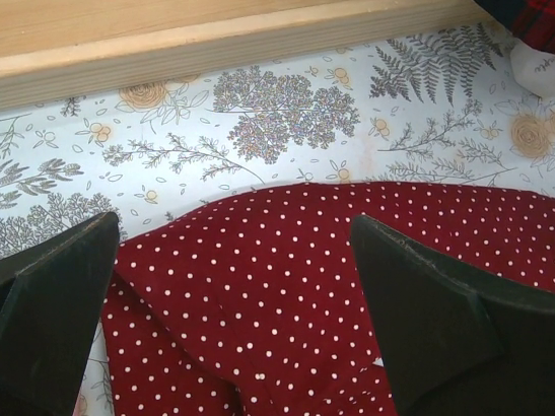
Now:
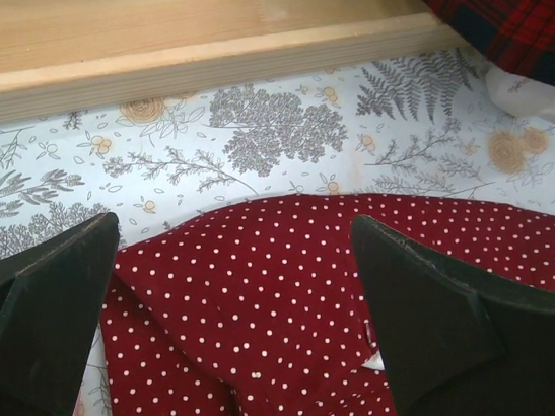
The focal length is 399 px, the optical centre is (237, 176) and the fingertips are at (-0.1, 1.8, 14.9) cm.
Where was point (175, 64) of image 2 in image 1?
[175, 46]
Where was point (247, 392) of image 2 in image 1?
[250, 393]
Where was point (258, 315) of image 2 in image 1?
[262, 312]
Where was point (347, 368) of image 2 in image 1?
[357, 367]
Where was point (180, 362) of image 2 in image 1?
[182, 359]
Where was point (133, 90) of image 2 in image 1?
[132, 74]
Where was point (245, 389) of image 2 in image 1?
[248, 390]
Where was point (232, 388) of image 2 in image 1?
[236, 386]
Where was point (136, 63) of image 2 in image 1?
[133, 45]
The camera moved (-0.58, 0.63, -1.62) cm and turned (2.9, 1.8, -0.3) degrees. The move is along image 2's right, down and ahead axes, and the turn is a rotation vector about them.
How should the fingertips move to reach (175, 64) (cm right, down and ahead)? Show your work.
In image 1: (175, 46)
Lens distortion: small
Without the rotation = (175, 46) rotated by (-2.9, -1.8, 0.3) degrees = (164, 67)
Parallax in x = 164 − 175 = -11 px
Pixels from centre = 164 − 237 = -73 px
Depth = (focal length × move right − pixels from centre × move ahead) / parallax = (399 × (-0.58) − (-73) × (-1.62)) / (-11) = (-231.42 − 118.26) / (-11) = -349.68 / (-11) = 31.8 cm
Right of the camera = (x − centre x) × depth / focal length = (175 − 237) × 31.8 / 399 = -4.9 cm
Down from the camera = (y − centre y) × depth / focal length = (64 − 176) × 31.8 / 399 = -8.9 cm
From the fingertips = (right, down, depth) − fingertips = (-4.9, -8.9, 31.8) − (-0.1, 1.8, 14.9) = (-4.8, -10.7, 16.9) cm
Would the fingertips close on that exact spot? no
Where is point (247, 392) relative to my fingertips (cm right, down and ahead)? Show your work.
In image 1: (250, 393)
Lens distortion: small
Without the rotation = (250, 393) rotated by (-2.9, -1.8, 0.3) degrees = (236, 420)
Parallax in y = 420 − 392 = 28 px
Pixels from centre = 420 − 176 = 244 px
Depth = (focal length × move down − pixels from centre × move ahead) / parallax = (399 × 0.63 − 244 × (-1.62)) / 28 = (251.37 − (-395.28)) / 28 = 646.65 / 28 = 23.1 cm
Right of the camera = (x − centre x) × depth / focal length = (247 − 237) × 23.1 / 399 = 0.6 cm
Down from the camera = (y − centre y) × depth / focal length = (392 − 176) × 23.1 / 399 = 12.5 cm
From the fingertips = (right, down, depth) − fingertips = (0.6, 12.5, 23.1) − (-0.1, 1.8, 14.9) = (0.7, 10.7, 8.2) cm
Would the fingertips close on that exact spot? no
